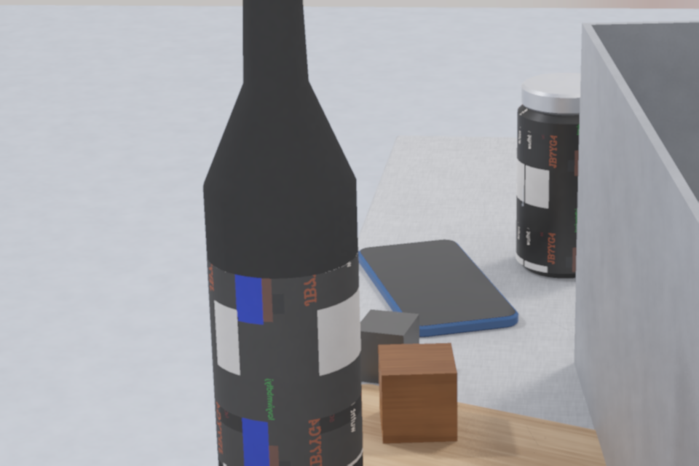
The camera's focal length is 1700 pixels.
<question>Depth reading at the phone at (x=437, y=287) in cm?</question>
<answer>Approximately 118.6 centimeters</answer>
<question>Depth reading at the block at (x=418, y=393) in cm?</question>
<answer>Approximately 96.6 centimeters</answer>
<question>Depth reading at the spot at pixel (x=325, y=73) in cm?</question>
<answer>Approximately 473.5 centimeters</answer>
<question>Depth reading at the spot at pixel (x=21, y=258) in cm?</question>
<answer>Approximately 339.1 centimeters</answer>
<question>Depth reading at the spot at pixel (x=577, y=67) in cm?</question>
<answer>Approximately 472.9 centimeters</answer>
